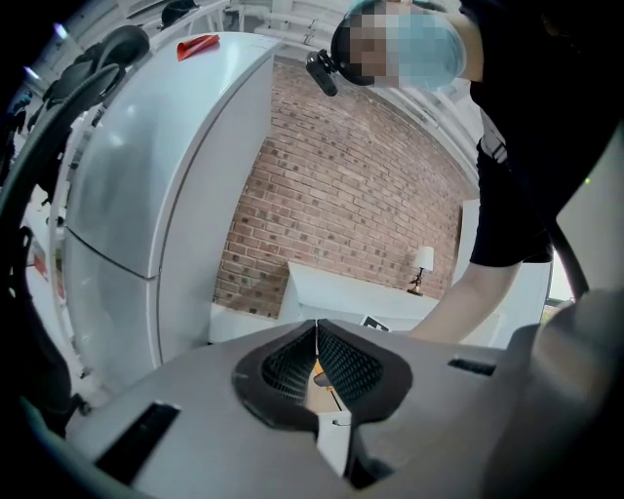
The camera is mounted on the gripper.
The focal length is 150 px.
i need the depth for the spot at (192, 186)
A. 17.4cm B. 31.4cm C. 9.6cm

B

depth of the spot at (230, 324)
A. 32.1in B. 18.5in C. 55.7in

A

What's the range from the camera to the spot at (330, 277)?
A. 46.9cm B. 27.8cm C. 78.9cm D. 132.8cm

C

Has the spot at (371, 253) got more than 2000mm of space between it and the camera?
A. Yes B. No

B

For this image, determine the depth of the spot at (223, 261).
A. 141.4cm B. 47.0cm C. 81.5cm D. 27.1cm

C

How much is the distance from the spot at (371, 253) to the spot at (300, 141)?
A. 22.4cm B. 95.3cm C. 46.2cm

B

